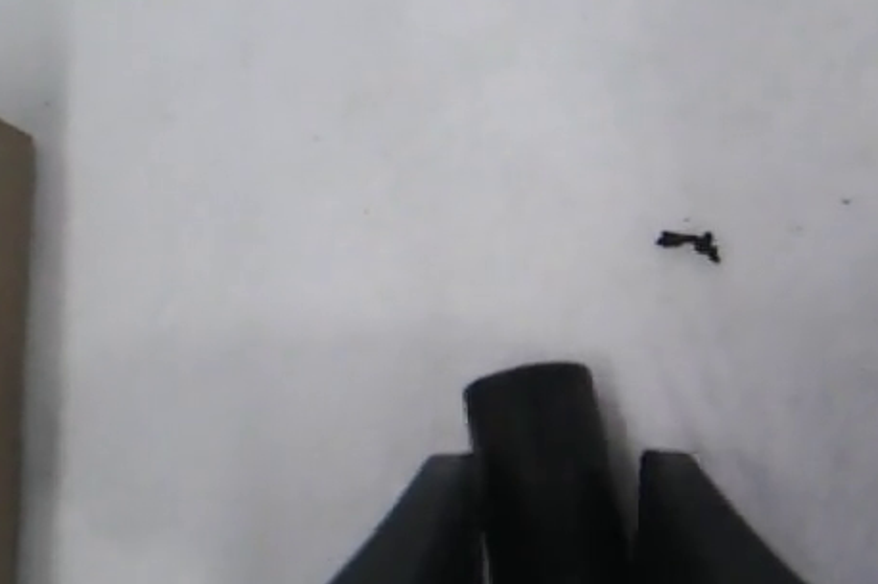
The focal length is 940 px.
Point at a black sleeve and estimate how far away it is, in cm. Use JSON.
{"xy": [539, 424], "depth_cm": 10.9}
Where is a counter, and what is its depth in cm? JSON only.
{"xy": [508, 87], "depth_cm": 14.9}
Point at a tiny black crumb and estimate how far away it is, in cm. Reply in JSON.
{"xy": [693, 242], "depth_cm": 13.2}
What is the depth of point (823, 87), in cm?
13.4
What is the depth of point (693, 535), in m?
0.094
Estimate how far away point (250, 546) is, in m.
0.139
